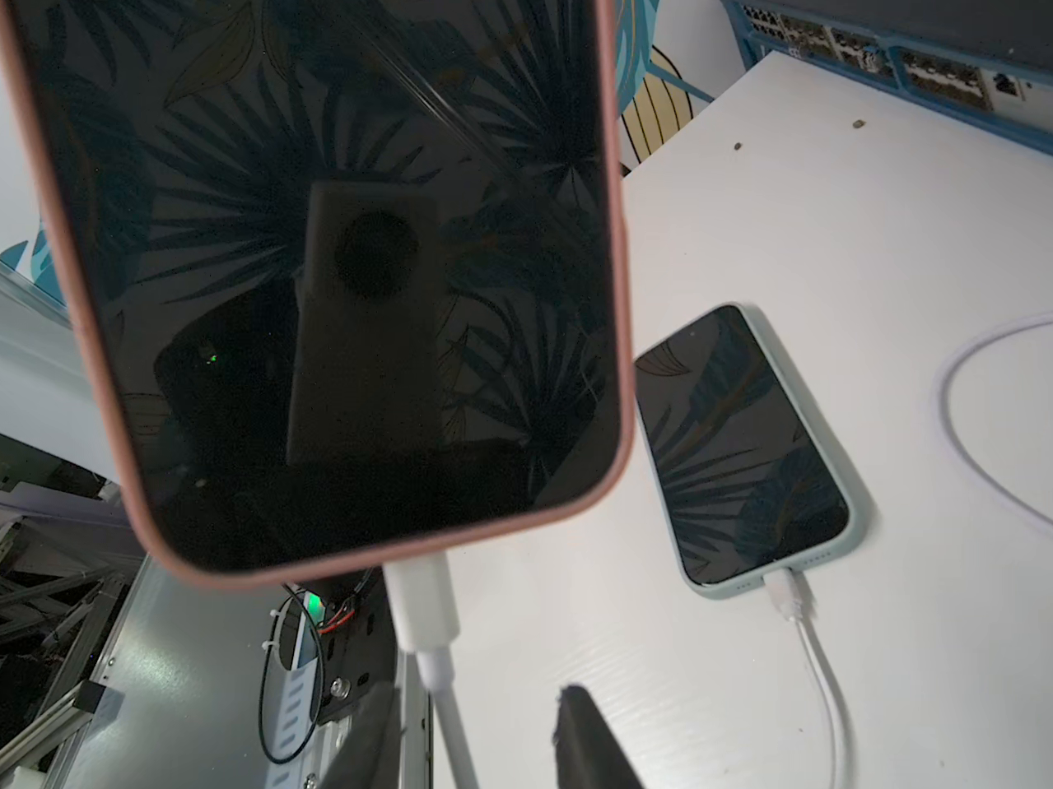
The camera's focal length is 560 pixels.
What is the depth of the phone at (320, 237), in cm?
7.1
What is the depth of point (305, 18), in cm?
6.7
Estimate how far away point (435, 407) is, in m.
0.079
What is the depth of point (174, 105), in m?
0.066
